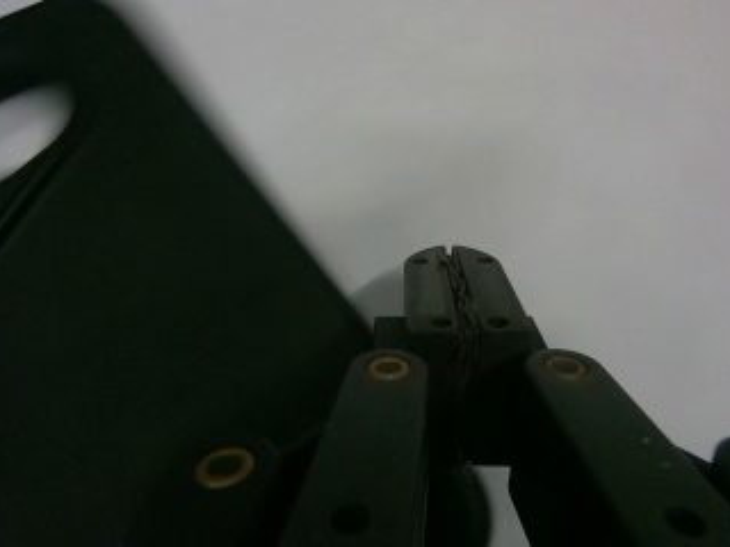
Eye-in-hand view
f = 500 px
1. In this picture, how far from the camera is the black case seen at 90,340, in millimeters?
The black case seen at 90,340 has a depth from the camera of 129 mm.
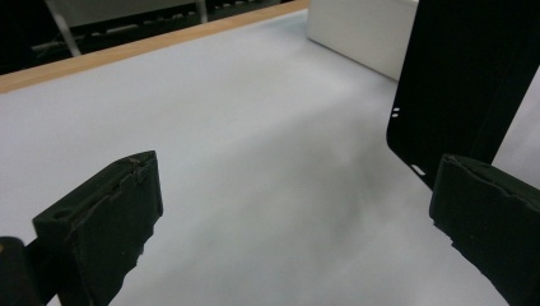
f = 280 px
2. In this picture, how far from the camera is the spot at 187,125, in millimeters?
The spot at 187,125 has a depth from the camera of 279 mm.
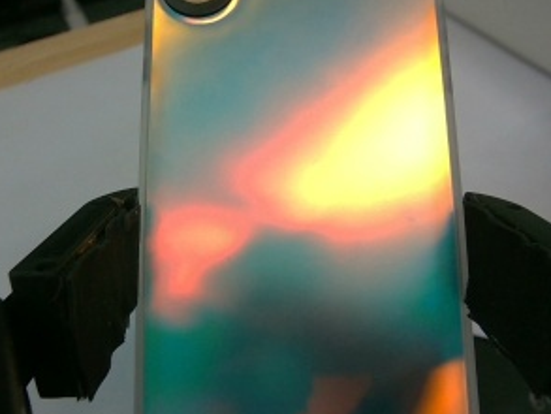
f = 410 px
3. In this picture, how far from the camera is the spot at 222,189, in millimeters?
The spot at 222,189 has a depth from the camera of 82 mm.
